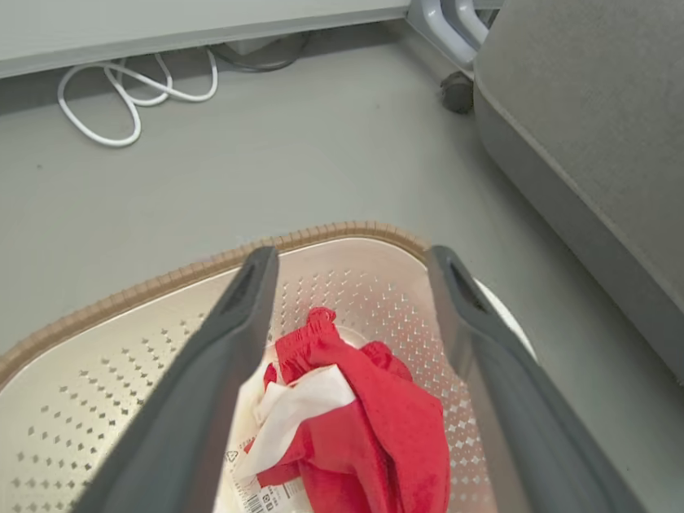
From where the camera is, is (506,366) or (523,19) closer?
(506,366)

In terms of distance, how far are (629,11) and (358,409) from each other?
382mm

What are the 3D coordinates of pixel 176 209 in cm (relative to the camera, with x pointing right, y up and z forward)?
(-18.4, 5.3, 44.9)

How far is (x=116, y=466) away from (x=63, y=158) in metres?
0.512

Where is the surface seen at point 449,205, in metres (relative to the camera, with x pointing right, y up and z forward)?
(0.143, 0.068, 0.521)

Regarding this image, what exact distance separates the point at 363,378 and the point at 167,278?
0.451ft

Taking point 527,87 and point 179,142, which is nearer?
point 527,87

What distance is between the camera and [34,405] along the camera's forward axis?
0.757 ft

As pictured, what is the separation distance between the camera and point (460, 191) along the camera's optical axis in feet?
1.760

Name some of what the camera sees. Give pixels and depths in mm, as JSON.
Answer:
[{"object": "barcode label", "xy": [256, 503], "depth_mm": 317}]

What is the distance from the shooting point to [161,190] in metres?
0.459

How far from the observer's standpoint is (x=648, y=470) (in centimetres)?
38.3

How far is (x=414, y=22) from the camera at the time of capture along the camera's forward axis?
2.058 feet

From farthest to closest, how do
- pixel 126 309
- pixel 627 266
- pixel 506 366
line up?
pixel 627 266 → pixel 126 309 → pixel 506 366

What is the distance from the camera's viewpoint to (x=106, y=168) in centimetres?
46.1

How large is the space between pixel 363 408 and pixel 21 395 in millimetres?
192

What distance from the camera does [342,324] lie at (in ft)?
1.196

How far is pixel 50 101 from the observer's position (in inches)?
19.53
